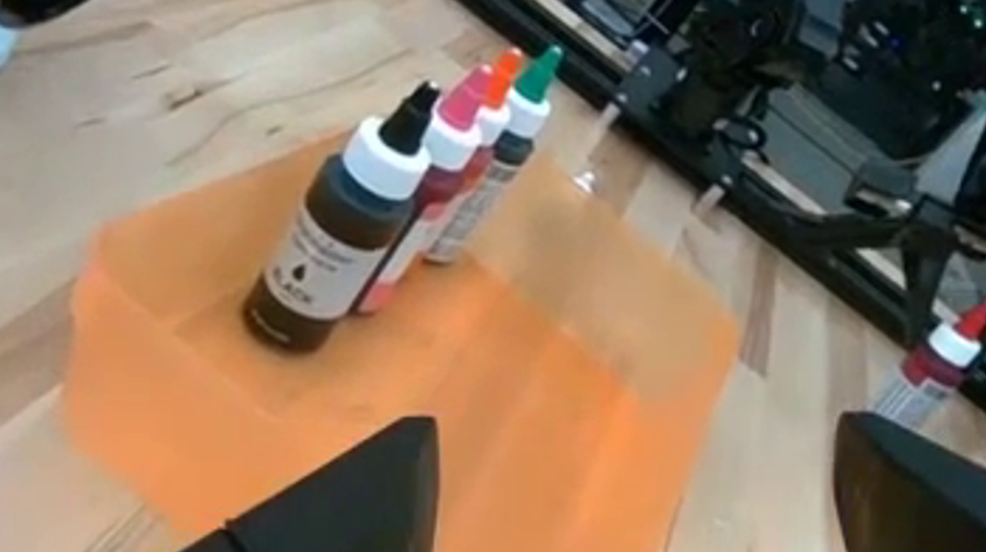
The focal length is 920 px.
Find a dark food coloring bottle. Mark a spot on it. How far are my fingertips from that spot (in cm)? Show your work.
Where the fingertips would meet: pixel (645, 461), depth ≈ 11.0 cm
Dark food coloring bottle: pixel (319, 268), depth ≈ 33.6 cm
Forward = object depth - fingertip depth = 33.6 - 11.0 = 22.6 cm
Right of the fingertips ≈ -9.9 cm
Down from the fingertips ≈ -3.1 cm
Straight-line distance = √(forward² + right² + down²) = √(22.6² + (-9.9)² + (-3.1)²) = 24.9 cm
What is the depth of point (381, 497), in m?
0.084
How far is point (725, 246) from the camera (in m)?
0.726
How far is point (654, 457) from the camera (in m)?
0.447
